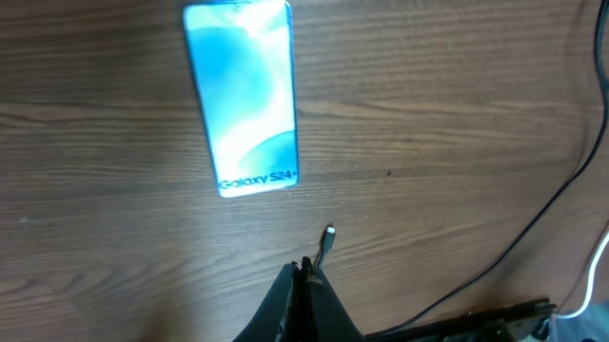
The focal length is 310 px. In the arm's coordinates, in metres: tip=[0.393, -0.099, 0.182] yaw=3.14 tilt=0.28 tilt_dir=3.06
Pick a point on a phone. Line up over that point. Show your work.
Phone: at (242, 95)
Going straight down, the gripper lands at: (243, 114)
Error right in the picture ≈ 0.000 m
Error up in the picture ≈ 0.015 m
Picture right, in the arm's axes = (cos(yaw), sin(yaw)) = (cos(3.14), sin(3.14)) = (-1.000, 0.002)
Picture up, in the arm's axes = (-sin(yaw), cos(yaw)) = (-0.002, -1.000)
Move = error right × picture right + error up × picture up = 0.000 × (-1.000, 0.002) + 0.015 × (-0.002, -1.000) = (0.000, -0.015) m
Goal = tip + move = (0.393, -0.099) + (0.000, -0.015) = (0.393, -0.114) m
Distance to move = √(0.000² + (-0.015)²) = 0.015 m
Lined up before the move (within 0.02 m)? 0.015 < 0.02, so yes
